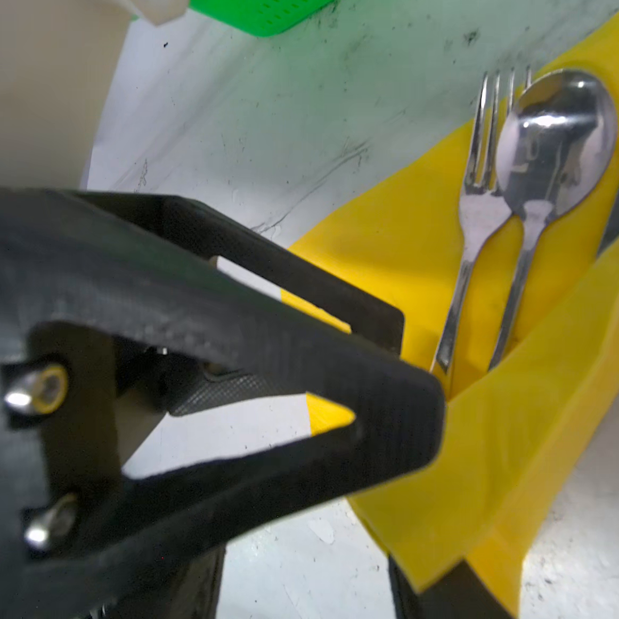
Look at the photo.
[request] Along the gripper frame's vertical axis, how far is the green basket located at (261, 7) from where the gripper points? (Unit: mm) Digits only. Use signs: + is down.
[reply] -130
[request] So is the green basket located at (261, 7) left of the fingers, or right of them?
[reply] left
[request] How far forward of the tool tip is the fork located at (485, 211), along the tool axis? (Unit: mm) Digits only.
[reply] 84
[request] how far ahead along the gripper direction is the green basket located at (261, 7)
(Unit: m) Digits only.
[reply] 0.194
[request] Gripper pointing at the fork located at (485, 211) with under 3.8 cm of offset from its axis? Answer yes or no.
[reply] No.
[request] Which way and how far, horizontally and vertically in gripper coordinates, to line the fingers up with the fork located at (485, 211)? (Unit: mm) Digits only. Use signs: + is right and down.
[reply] [79, -47]
